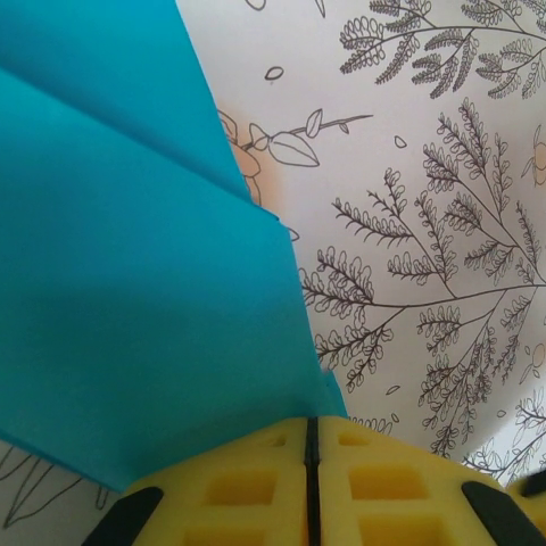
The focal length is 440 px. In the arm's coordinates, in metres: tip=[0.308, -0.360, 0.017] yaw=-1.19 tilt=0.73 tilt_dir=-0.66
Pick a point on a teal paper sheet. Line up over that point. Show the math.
Teal paper sheet: at (123, 327)
Spot straight below the gripper: (304, 431)
Offset right in the picture ≈ -0.037 m
Offset up in the picture ≈ 0.030 m
Picture right, in the arm's axes = (cos(yaw), sin(yaw)) = (cos(-1.19), sin(-1.19)) = (0.372, -0.928)
Picture up, in the arm's axes = (-sin(yaw), cos(yaw)) = (0.928, 0.372)
Move = offset right × picture right + offset up × picture up = -0.037 × (0.372, -0.928) + 0.030 × (0.928, 0.372) = (0.014, 0.045) m
New position = tip + move = (0.308, -0.360) + (0.014, 0.045) = (0.322, -0.315) m
Length of the move = √(0.014² + 0.045²) = 0.047 m
Lined up before moving (within 0.02 m)? 0.047 ≥ 0.02, so no
